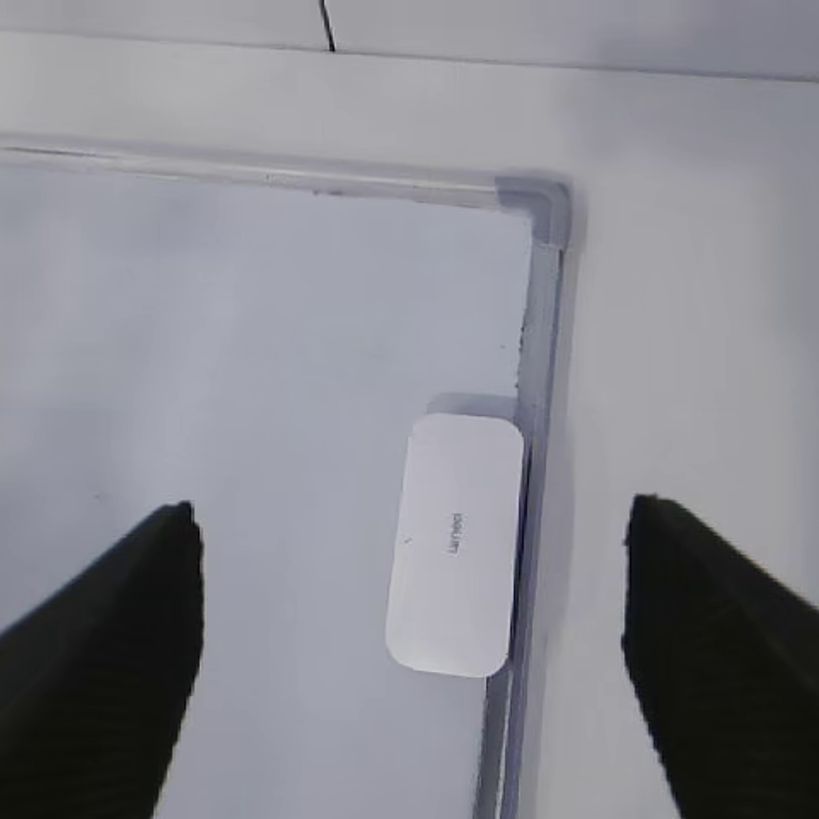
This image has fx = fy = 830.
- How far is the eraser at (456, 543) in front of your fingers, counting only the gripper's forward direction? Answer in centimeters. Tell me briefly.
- 24.9 centimeters ahead.
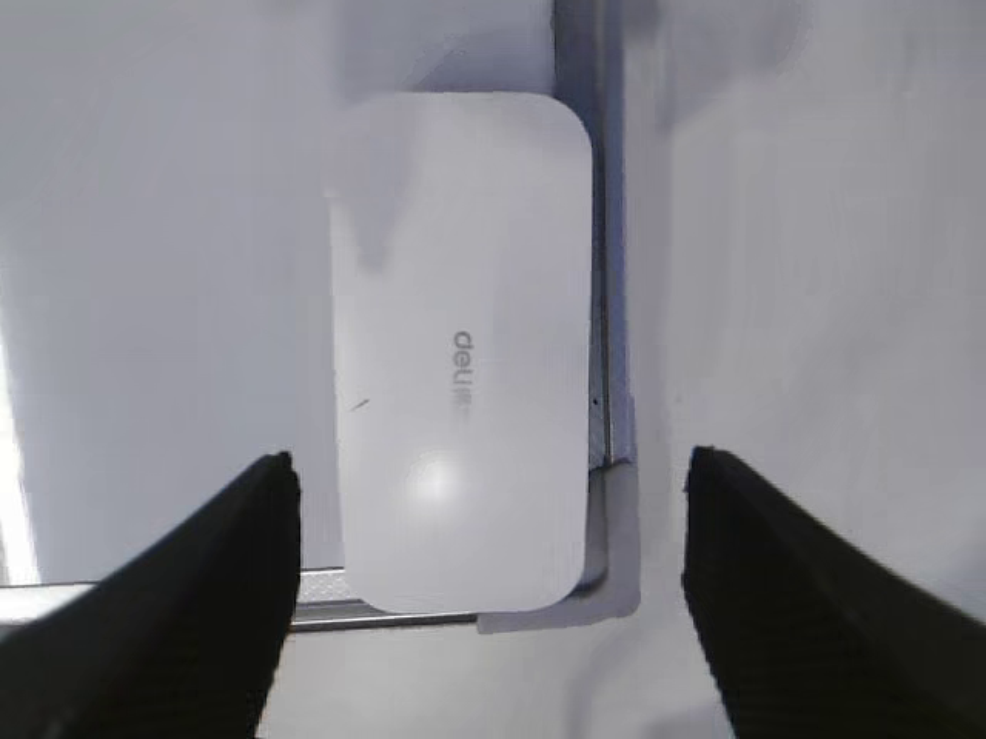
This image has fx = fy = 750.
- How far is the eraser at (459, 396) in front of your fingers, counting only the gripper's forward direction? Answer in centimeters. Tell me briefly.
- 5.5 centimeters ahead.
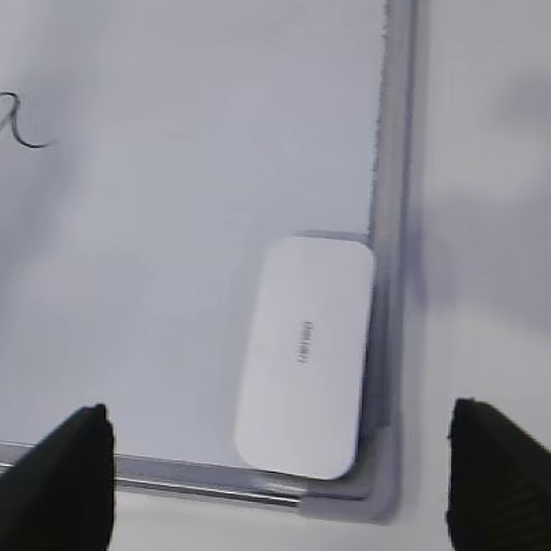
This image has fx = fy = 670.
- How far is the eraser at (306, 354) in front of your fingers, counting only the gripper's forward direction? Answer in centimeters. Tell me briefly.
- 19.5 centimeters ahead.
